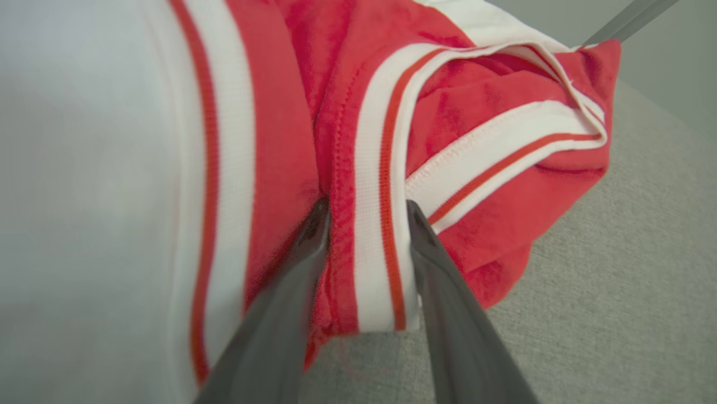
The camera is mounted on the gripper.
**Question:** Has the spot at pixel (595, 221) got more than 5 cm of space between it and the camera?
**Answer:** Yes

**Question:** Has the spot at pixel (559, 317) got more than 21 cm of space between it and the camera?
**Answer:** No

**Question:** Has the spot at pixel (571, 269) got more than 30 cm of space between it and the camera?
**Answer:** No

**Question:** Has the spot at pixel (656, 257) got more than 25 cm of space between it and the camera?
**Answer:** No

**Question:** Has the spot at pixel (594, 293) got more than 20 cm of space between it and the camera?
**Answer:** No

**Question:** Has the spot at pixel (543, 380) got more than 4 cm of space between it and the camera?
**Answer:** Yes

